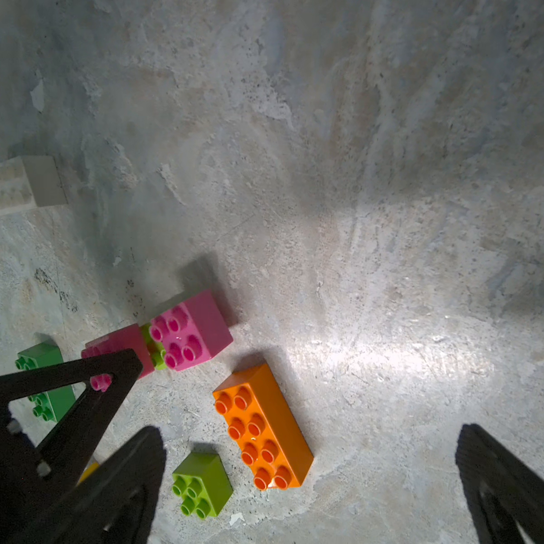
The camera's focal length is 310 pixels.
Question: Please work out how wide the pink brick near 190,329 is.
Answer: 3.6 centimetres.

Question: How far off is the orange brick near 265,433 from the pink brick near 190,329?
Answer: 7.0 centimetres.

